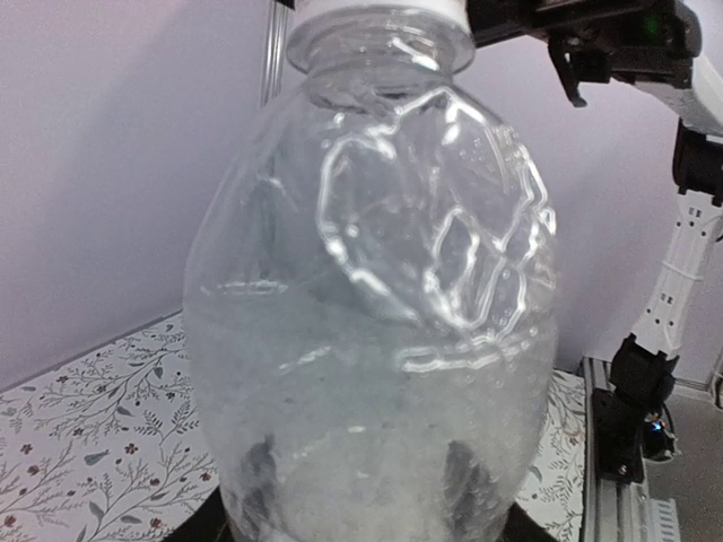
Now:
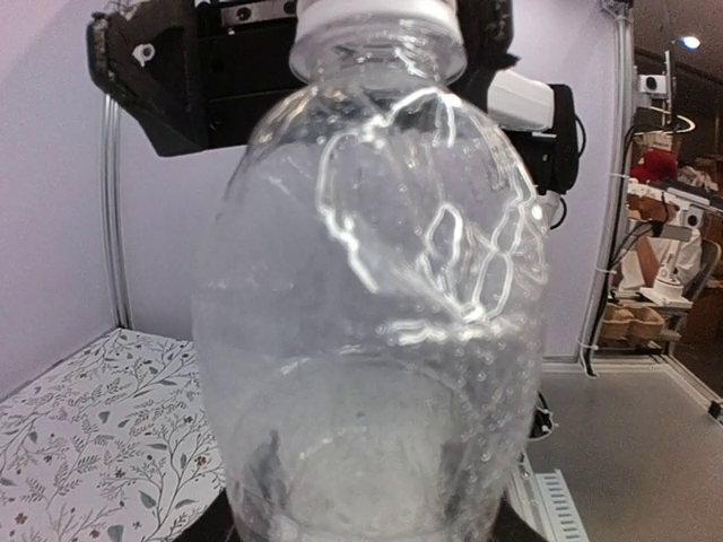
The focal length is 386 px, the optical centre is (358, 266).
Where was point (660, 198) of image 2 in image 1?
out of view
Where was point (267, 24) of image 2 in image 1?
out of view
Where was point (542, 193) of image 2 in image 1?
[718, 205]
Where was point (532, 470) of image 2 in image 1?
[649, 494]
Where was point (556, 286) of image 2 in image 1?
[703, 305]
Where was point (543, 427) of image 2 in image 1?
[666, 452]
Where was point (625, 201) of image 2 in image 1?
out of view
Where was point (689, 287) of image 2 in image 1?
out of view
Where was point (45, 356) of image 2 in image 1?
[182, 298]
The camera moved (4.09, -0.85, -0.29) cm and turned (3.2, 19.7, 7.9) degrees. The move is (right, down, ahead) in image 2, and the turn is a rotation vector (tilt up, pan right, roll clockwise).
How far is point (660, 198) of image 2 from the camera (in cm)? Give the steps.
In image 1: out of view, so can't triangulate
Estimated depth: about 58.3 cm
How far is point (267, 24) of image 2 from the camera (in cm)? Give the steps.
In image 1: out of view, so can't triangulate
Estimated depth: about 13.3 cm
